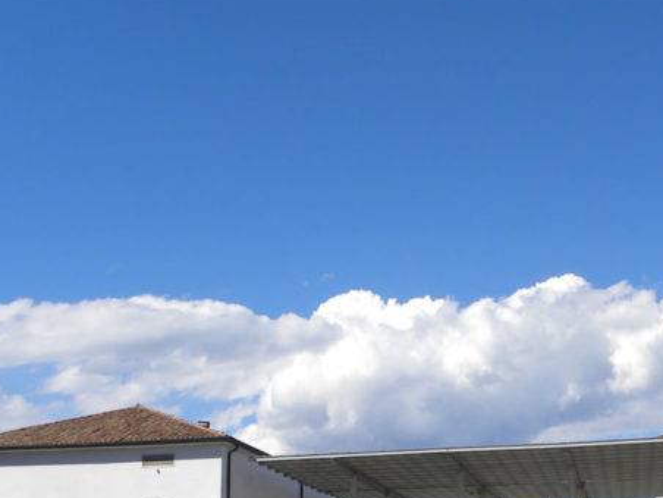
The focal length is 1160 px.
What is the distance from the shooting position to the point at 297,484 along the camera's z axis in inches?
1454

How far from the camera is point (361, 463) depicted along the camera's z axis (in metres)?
29.8

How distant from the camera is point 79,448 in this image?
31.5 m

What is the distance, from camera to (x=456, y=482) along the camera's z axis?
108 ft

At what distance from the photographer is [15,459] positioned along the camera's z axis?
32.3m

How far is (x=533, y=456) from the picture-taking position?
1138 inches

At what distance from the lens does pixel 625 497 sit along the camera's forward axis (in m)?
38.1

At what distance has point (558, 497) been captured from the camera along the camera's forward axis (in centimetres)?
3832

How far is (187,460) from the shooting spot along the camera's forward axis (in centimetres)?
3065
